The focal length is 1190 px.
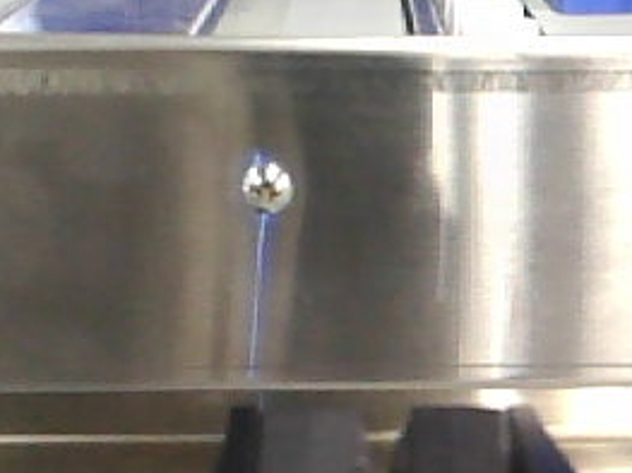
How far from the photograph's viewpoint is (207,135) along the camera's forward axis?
21.2 centimetres

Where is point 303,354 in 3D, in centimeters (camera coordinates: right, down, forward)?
(-0.2, 2.2, 22.6)

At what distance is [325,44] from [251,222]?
0.035m

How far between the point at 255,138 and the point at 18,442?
7.9 centimetres

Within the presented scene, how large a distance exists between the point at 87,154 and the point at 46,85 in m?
0.014

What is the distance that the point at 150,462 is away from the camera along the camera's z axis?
239mm

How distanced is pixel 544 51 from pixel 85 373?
0.344 feet

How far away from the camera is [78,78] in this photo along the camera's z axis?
20.9 centimetres

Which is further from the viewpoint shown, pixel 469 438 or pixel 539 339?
pixel 539 339

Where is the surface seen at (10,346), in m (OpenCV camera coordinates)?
(-0.057, 0.020, 0.227)

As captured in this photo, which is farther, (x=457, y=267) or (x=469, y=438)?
(x=457, y=267)

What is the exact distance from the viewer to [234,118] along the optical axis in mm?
211

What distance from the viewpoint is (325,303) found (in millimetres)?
223

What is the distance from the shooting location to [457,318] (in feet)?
0.733

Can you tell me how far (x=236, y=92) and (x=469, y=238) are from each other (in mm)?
50

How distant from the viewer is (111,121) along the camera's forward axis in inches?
8.33

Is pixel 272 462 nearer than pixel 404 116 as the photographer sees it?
Yes

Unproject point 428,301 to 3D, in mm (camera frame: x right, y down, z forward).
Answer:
(21, 12, 222)

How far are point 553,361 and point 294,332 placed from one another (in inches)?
1.97

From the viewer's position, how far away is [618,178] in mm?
213

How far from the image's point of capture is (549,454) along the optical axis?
10.3cm
